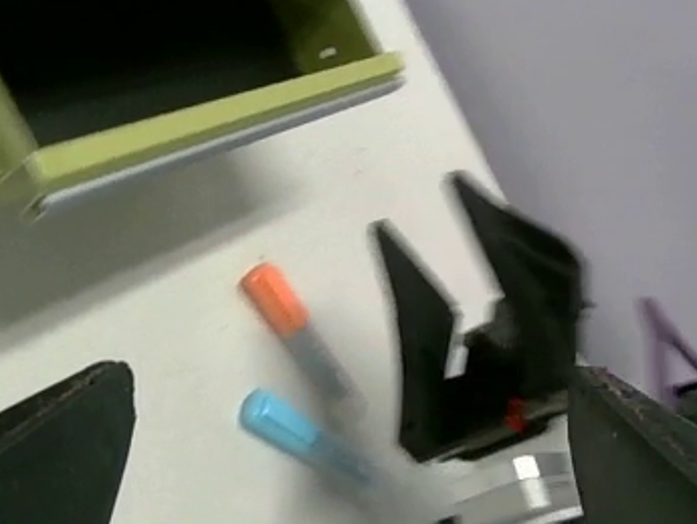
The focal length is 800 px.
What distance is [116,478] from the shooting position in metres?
0.144

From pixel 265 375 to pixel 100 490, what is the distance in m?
0.352

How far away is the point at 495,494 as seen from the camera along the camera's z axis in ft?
1.041

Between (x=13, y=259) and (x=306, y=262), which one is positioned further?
(x=306, y=262)

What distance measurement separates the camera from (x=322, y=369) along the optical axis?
1.692 ft

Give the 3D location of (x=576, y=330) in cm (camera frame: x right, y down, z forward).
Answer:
(11.0, 3.3, 37.7)

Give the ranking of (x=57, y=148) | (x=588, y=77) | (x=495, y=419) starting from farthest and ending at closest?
1. (x=588, y=77)
2. (x=495, y=419)
3. (x=57, y=148)

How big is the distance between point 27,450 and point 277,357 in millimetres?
392

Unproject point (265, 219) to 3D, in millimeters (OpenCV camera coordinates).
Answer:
(-55, -28, 532)

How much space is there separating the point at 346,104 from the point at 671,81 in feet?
1.357

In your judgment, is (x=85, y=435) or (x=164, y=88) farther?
(x=164, y=88)

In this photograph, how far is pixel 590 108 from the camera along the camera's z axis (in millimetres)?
747

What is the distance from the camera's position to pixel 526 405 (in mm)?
363

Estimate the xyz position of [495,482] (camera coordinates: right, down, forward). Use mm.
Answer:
(60, 90, 319)

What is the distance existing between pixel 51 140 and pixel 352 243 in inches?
11.71

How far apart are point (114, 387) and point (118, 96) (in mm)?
243

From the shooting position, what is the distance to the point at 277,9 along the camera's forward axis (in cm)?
47.1

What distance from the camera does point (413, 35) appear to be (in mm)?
757

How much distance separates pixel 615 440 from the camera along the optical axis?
11.8 centimetres

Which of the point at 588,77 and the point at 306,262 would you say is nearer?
the point at 306,262

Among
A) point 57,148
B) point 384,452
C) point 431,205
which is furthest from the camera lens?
point 431,205

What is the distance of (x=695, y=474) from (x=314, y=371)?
1.415ft

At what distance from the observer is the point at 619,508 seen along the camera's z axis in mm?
115
